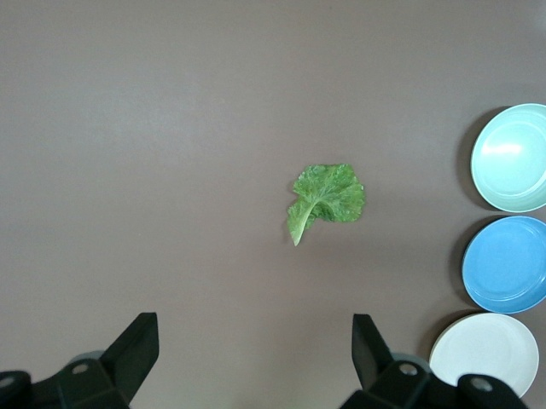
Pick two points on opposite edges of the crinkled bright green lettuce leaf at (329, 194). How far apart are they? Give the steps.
Physical size ≈ 14.2 cm
Edge pixels: (288, 212), (358, 182)
Size in the image = √((358 − 288)² + (212 − 182)²) = 76 px
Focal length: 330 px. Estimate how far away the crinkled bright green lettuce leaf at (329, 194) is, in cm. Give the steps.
Depth = focal length × physical size / size in the image = 330 × 14.2 / 76 = 61.7 cm
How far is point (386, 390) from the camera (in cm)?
9.4
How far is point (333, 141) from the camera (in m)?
0.610
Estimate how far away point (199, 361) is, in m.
0.664
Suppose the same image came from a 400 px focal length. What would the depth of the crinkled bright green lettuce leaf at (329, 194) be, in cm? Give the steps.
Depth = focal length × physical size / size in the image = 400 × 14.2 / 76 = 74.7 cm
